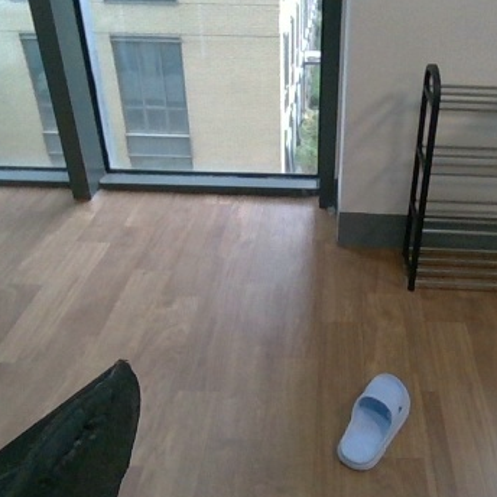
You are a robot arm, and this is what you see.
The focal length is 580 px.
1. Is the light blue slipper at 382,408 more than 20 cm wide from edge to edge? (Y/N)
N
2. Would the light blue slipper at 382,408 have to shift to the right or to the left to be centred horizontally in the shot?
left
